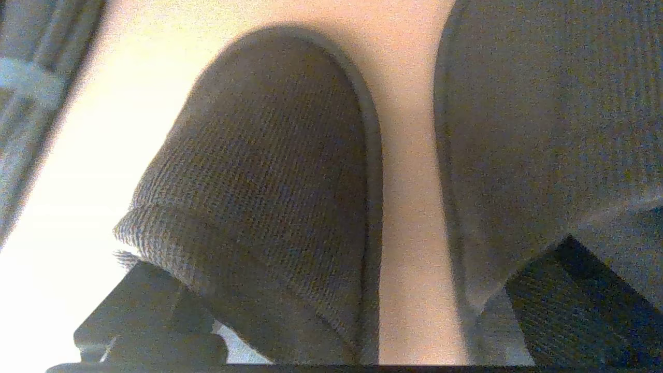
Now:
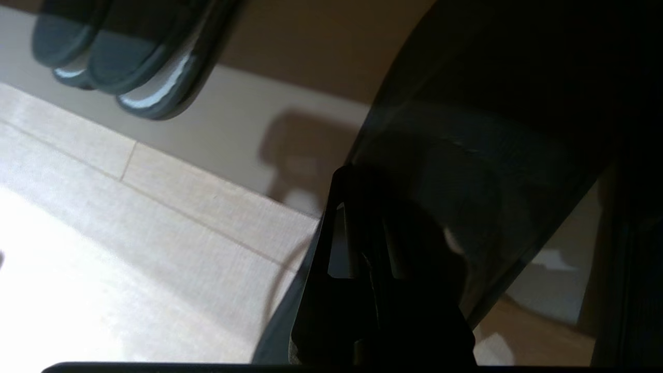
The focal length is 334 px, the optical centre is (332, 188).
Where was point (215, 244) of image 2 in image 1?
out of view
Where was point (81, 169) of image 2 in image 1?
out of view
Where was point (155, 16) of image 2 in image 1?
out of view
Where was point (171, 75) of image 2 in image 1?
out of view
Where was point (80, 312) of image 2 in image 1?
out of view
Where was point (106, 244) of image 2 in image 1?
out of view
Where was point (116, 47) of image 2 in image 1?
out of view
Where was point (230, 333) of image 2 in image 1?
out of view
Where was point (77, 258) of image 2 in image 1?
out of view
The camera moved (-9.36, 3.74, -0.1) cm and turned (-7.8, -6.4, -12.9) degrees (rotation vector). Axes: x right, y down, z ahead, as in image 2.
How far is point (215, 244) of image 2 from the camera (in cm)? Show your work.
Same point in image 1: out of view, so can't triangulate
Depth by eye ≈ 29.4 cm
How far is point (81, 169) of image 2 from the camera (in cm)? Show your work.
Same point in image 1: out of view, so can't triangulate
Depth by eye ≈ 36.8 cm
